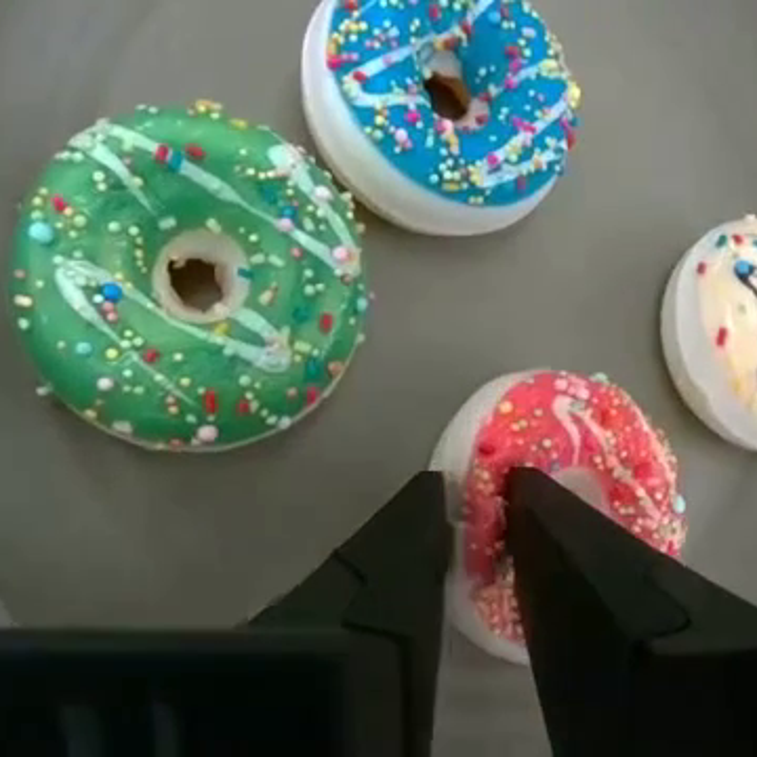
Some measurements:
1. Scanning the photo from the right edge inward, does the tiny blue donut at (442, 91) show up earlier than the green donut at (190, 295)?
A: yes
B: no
A
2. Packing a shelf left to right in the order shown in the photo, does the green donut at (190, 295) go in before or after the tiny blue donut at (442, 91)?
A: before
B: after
A
